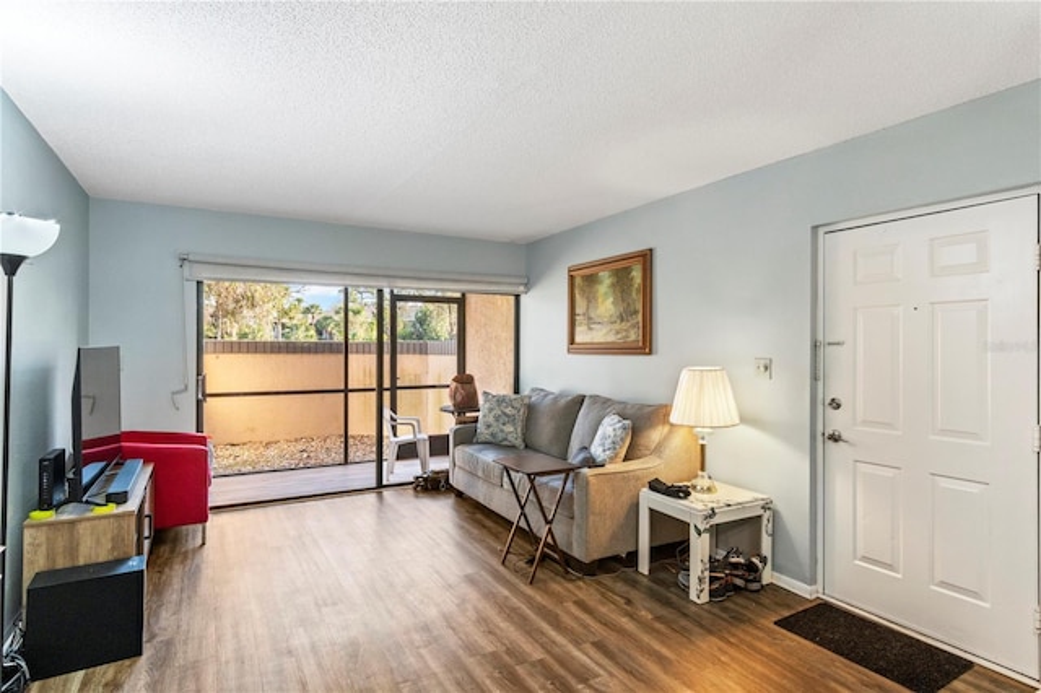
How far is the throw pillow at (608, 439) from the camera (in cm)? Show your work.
Edges: (620, 415), (598, 465)
Real size ≈ 35.4 cm
Apparent size = sqrt((620 - 598)^2 + (465 - 415)^2) = 55 px
Focal length ≈ 550 px
Depth = focal length * real size / apparent size = 550 * 35.4 / 55 = 354.0 cm
